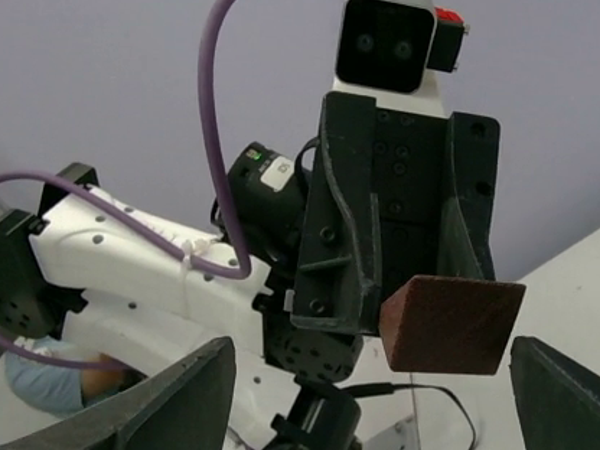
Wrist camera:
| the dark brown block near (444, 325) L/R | right |
